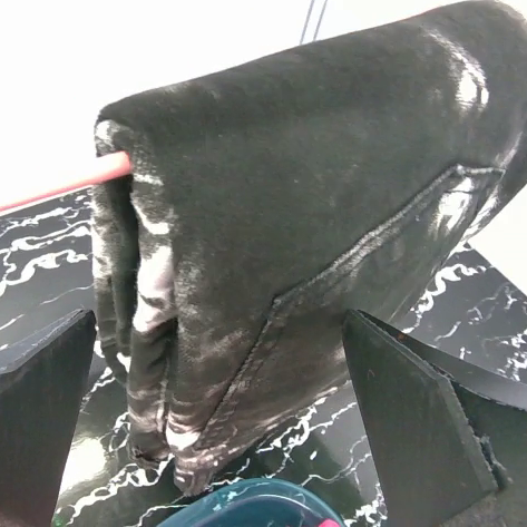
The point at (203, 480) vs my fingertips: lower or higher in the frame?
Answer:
Lower.
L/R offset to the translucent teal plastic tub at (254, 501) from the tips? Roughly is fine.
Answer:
Right by 3 centimeters.
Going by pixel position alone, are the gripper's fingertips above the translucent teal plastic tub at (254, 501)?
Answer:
Yes.
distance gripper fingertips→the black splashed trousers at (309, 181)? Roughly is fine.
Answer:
6 centimeters.
